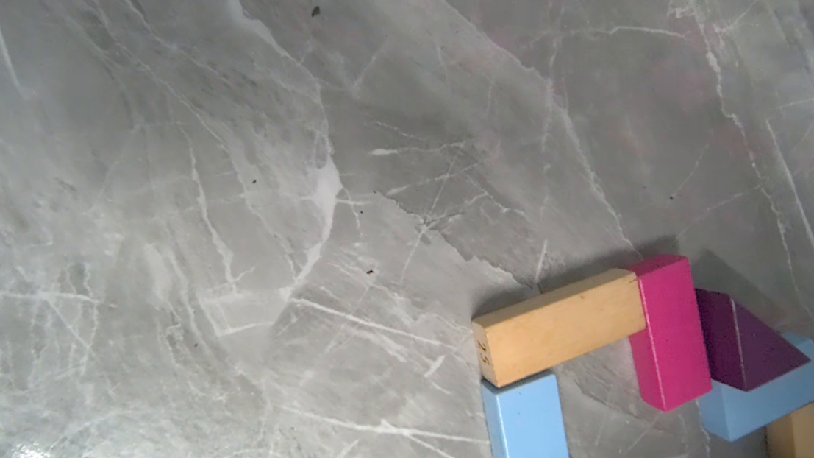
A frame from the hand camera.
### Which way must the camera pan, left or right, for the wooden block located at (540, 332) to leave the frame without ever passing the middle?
left

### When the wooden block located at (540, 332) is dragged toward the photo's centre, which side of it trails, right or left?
right

